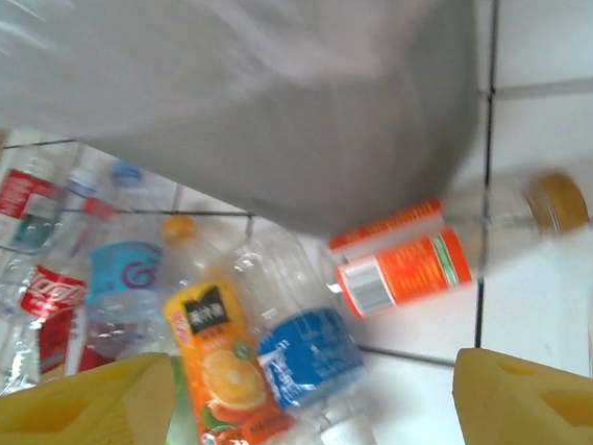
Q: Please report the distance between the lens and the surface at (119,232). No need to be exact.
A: 47 centimeters
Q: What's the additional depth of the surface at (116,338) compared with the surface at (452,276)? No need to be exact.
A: 10 centimeters
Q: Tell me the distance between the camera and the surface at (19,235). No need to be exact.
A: 48 centimeters
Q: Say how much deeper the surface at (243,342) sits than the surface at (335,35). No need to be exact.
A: 20 centimeters
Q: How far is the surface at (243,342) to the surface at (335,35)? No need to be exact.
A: 25 centimeters
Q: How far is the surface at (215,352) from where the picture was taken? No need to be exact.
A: 29 centimeters
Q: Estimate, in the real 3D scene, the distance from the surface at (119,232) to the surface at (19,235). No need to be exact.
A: 12 centimeters
